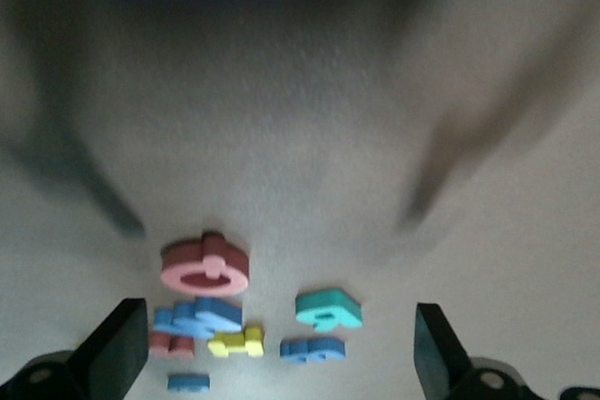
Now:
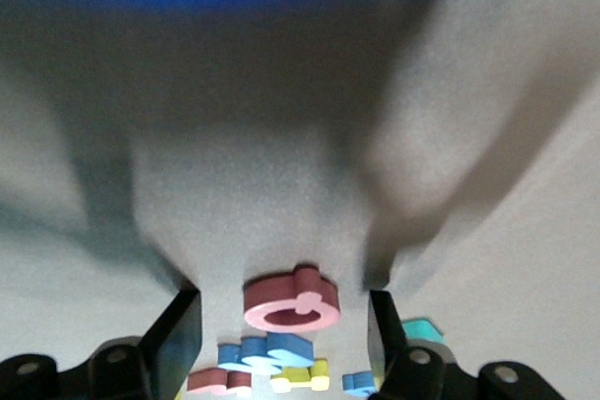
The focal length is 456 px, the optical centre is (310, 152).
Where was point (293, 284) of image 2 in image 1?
[203, 251]
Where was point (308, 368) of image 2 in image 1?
[243, 334]
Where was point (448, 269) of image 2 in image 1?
[345, 240]
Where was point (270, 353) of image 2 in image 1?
[197, 315]
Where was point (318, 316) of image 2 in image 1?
[227, 280]
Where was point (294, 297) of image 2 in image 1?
[204, 261]
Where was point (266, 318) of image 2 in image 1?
[182, 280]
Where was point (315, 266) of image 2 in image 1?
[220, 234]
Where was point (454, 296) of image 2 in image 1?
[359, 266]
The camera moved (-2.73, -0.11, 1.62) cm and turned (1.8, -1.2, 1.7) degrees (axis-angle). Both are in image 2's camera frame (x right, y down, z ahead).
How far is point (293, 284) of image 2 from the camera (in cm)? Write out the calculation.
Same point in image 1: (203, 251)
Lens distortion: small
Without the rotation = (203, 251) rotated by (-1.8, 1.2, -1.7) degrees = (215, 269)
Shift in x = 215 - 293 = -78 px
Pixels from centre = 215 - 310 = -95 px
Depth = (focal length * move right - pixels from centre * move ahead) / shift = (456 * (-2.73) - (-95) * 1.62) / (-78) = (-1244.88 - (-153.9)) / (-78) = -1090.98 / (-78) = 14.0 cm
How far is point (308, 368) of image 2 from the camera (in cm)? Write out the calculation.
Same point in image 1: (243, 334)
Lens distortion: small
Without the rotation = (243, 334) rotated by (-1.8, 1.2, -1.7) degrees = (258, 352)
Shift in x = 258 - 308 = -50 px
Pixels from centre = 258 - 310 = -52 px
Depth = (focal length * move right - pixels from centre * move ahead) / shift = (456 * (-2.73) - (-52) * 1.62) / (-50) = (-1244.88 - (-84.24)) / (-50) = -1160.64 / (-50) = 23.2 cm
